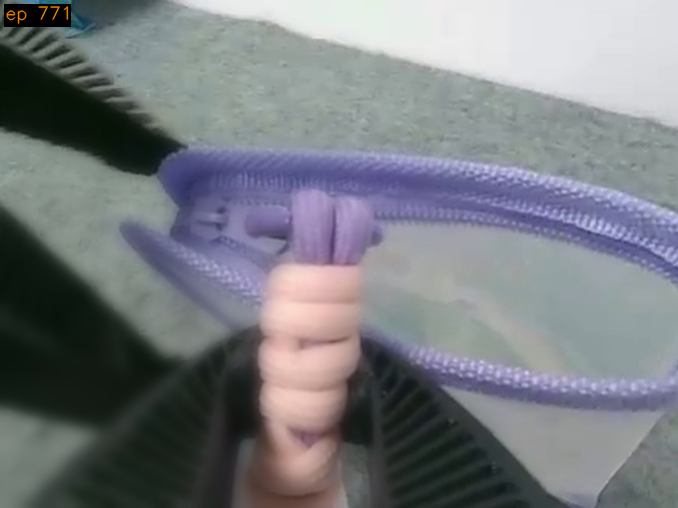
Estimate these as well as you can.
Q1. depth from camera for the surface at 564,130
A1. About 0.482 meters.

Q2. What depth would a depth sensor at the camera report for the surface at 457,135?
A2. About 0.477 meters.

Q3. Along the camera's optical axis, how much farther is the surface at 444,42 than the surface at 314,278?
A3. About 0.419 meters.

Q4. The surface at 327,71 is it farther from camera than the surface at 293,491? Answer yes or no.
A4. Yes.

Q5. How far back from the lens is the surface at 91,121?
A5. About 0.161 meters.

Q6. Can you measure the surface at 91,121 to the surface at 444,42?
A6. About 0.416 meters.

